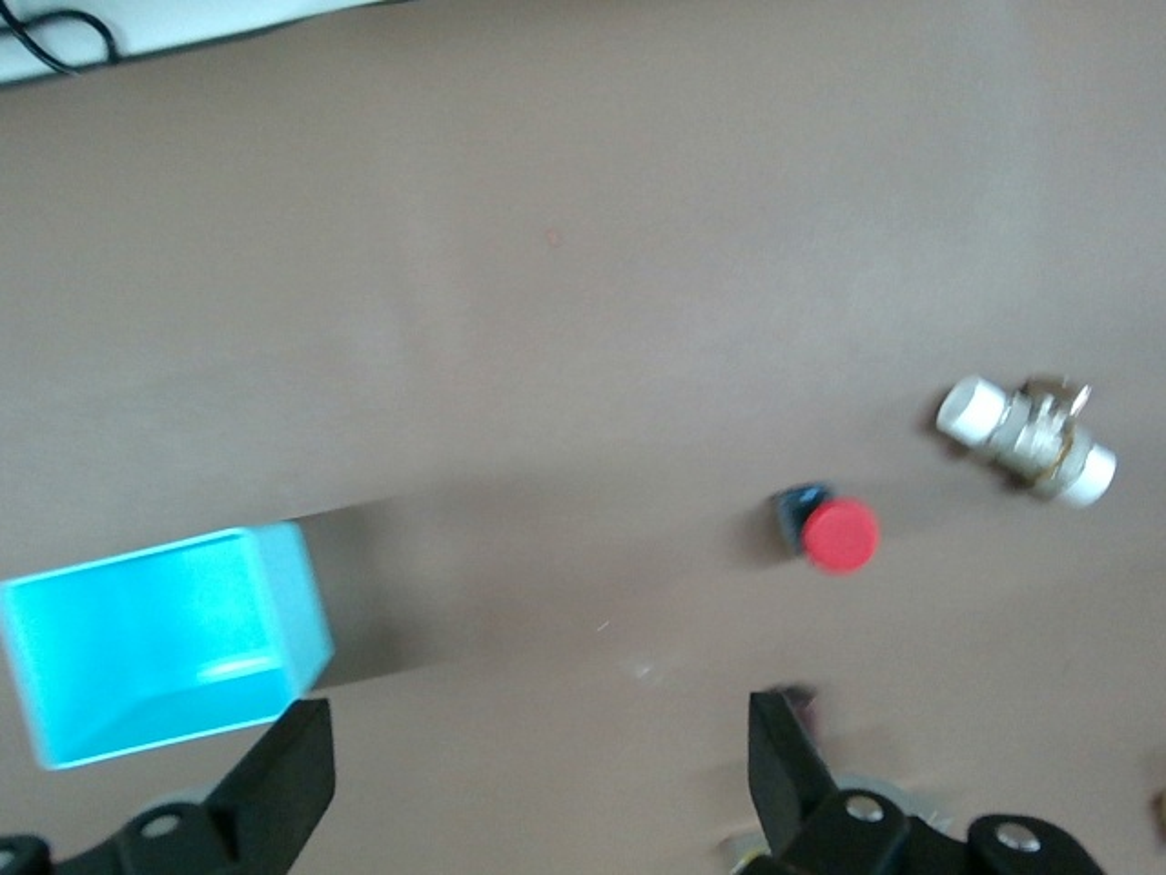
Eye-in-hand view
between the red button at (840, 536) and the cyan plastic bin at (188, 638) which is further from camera the cyan plastic bin
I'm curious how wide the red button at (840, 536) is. 4.0cm
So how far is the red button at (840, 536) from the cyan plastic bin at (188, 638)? 40.7cm
